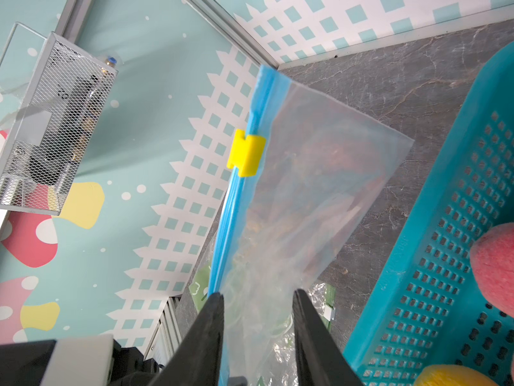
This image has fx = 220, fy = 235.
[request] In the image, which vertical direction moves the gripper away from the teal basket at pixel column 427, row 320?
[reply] up
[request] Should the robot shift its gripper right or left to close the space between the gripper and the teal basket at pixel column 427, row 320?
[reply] right
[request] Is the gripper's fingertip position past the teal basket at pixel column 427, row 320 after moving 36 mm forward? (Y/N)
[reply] N
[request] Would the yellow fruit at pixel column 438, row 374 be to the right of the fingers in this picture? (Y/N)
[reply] Y
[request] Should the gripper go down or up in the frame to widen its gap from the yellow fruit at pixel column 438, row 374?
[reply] up
